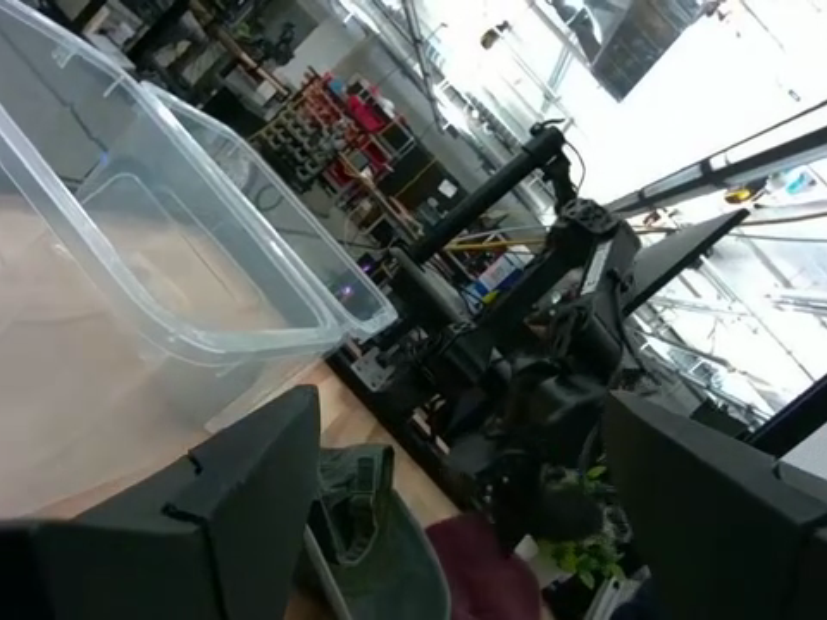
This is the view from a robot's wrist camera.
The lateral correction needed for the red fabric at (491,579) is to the right.
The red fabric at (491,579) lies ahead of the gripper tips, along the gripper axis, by 11.2 inches.
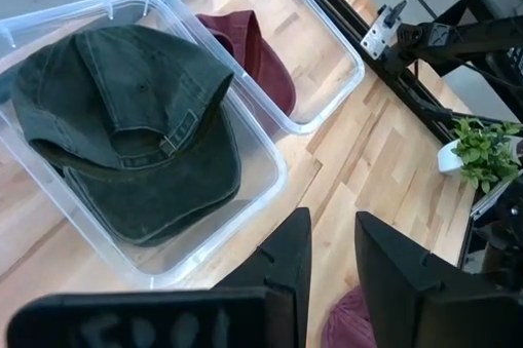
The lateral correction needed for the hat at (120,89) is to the left.
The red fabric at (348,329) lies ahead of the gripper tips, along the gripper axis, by 10.8 inches.
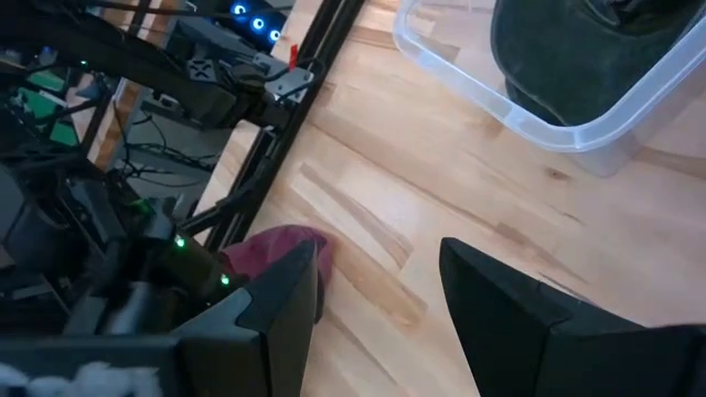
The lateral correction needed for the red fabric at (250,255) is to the left.
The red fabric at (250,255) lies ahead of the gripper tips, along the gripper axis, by 14.3 inches.
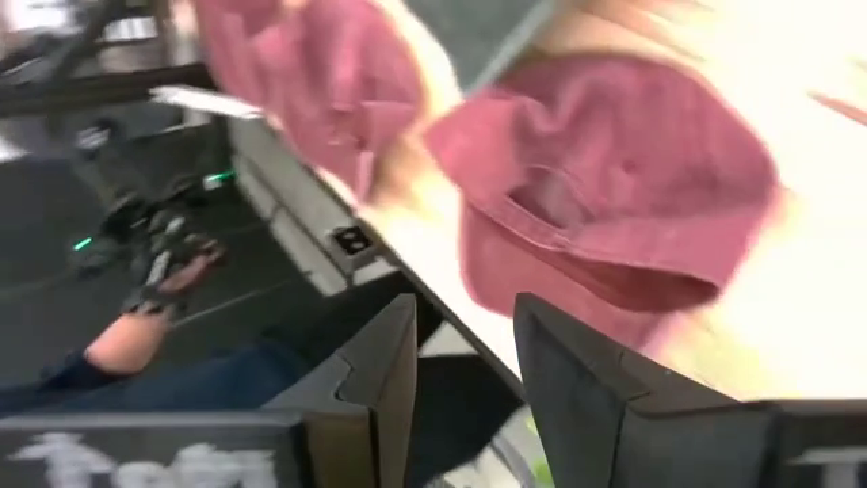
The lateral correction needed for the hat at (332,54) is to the left.
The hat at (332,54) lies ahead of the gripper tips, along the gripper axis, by 13.8 inches.
